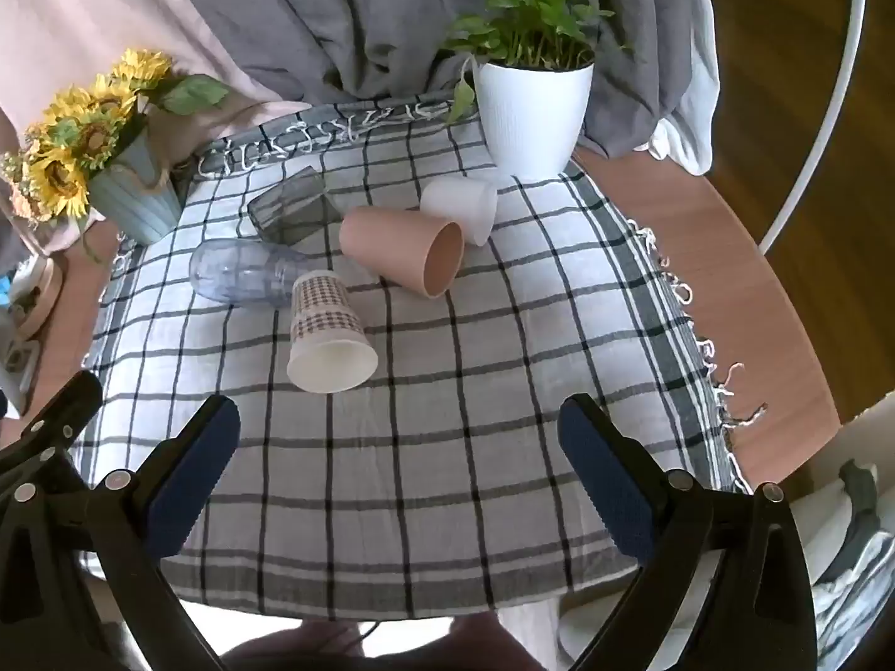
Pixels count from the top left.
Sweeping a ruler's edge bottom-to-top across the picture, which object does it meet first, the tan cup @ <415, 249> or the green plant?
Options: the tan cup | the green plant
Answer: the tan cup
In top-left-origin pixel coordinates, would checking whether the y of the tan cup @ <415, 249> is below the y of the green plant numerically return true?
Options: yes | no
Answer: no
